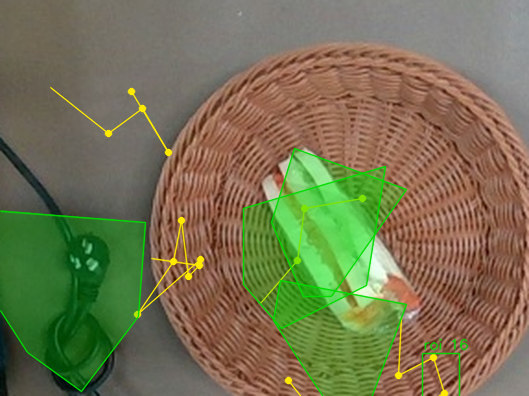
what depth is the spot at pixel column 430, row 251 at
about 0.556m

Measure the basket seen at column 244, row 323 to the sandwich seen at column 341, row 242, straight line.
about 0.144m

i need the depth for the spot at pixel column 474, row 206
about 0.551m

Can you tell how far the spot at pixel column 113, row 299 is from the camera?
about 0.620m

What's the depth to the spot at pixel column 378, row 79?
about 0.527m

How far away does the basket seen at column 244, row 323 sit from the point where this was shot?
about 0.585m

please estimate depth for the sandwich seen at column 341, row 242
about 0.482m

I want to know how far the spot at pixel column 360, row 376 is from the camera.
about 0.570m

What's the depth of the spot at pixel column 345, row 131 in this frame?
about 0.560m

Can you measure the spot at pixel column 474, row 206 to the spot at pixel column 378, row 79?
about 0.124m

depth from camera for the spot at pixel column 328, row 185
about 0.522m

